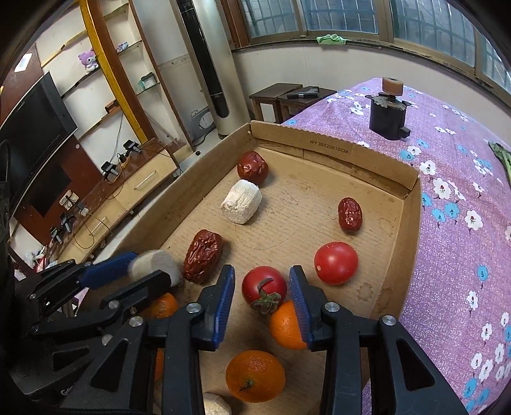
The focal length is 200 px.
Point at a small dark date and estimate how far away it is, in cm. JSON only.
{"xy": [204, 251], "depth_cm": 14.1}
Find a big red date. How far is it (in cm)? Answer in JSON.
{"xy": [350, 212], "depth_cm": 14.6}
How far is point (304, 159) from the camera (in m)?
0.217
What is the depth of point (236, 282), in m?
0.146
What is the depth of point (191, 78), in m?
1.445
